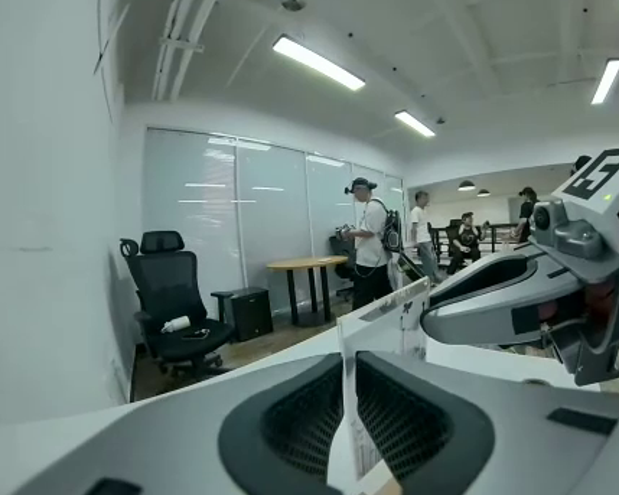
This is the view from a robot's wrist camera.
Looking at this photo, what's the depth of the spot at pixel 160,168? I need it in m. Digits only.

2.0

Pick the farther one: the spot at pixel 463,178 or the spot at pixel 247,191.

spot at pixel 463,178

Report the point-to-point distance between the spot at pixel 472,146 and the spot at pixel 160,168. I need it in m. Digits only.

5.4

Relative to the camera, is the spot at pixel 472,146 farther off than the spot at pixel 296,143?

Yes.

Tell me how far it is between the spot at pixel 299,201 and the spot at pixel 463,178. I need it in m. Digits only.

3.8

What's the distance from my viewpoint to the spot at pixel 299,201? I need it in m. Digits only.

3.0

